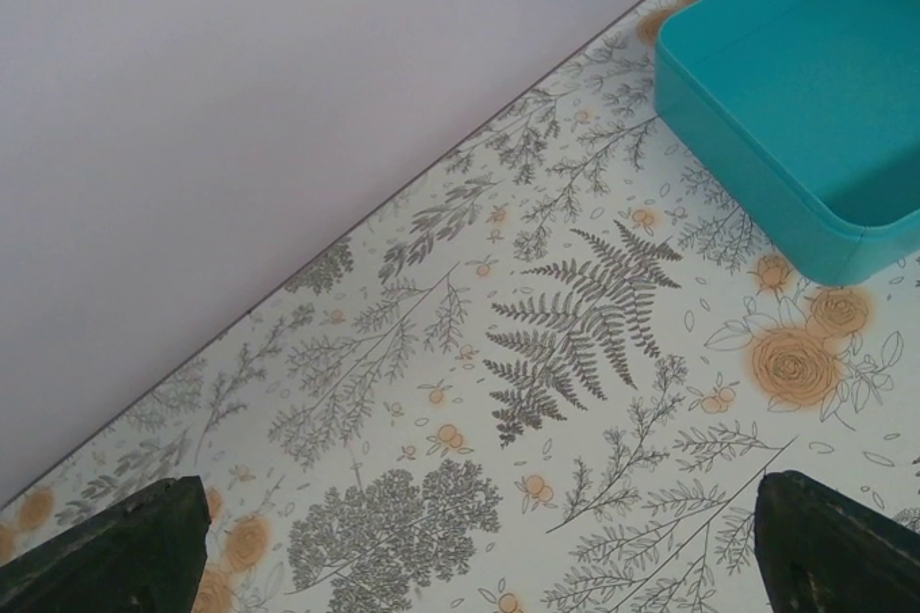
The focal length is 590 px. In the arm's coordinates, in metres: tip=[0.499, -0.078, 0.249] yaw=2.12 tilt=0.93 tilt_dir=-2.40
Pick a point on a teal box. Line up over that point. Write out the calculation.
Teal box: pixel (865, 94)
Spot straight below the gripper: (599, 564)
Gap right in the image ~ 0.193 m
Gap up in the image ~ 0.263 m
Image right, in the arm's axes = (cos(yaw), sin(yaw)) = (cos(2.12), sin(2.12)) = (-0.522, 0.853)
Image up, in the arm's axes = (-sin(yaw), cos(yaw)) = (-0.853, -0.522)
Move = gap right * image right + gap up * image up = 0.193 * (-0.522, 0.853) + 0.263 * (-0.853, -0.522) = (-0.325, 0.027) m
Goal = tip + move = (0.499, -0.078) + (-0.325, 0.027) = (0.174, -0.051) m
Distance to move = sqrt((-0.325)**2 + 0.027**2) = 0.326 m
Lined up before the move (within 0.02 m)? 0.326 >= 0.02, so no
